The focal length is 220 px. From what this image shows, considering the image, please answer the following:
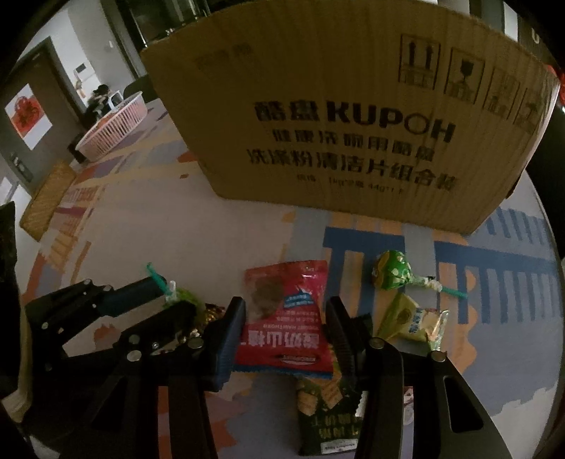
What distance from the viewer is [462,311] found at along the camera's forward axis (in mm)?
112

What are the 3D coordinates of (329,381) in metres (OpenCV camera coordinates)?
(0.025, 0.078, 0.103)

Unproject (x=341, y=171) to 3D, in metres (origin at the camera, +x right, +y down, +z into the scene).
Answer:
(0.034, -0.045, 0.127)

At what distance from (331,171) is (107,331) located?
0.251 m

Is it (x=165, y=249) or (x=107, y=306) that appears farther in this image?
(x=165, y=249)

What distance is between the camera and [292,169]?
0.138m

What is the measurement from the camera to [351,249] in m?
0.153

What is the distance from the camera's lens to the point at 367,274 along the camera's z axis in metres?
0.142

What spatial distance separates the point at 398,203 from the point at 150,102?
0.860 meters

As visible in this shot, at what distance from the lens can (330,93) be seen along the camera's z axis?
0.081 metres

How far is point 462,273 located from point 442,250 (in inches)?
0.99

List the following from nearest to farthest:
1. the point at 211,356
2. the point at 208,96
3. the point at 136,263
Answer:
1. the point at 211,356
2. the point at 208,96
3. the point at 136,263

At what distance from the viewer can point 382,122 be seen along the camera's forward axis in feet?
0.284

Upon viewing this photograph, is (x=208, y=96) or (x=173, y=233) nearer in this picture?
(x=208, y=96)

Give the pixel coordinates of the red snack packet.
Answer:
(287,318)

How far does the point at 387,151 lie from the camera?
101mm

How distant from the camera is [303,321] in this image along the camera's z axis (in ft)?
0.356

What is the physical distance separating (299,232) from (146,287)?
0.123 m
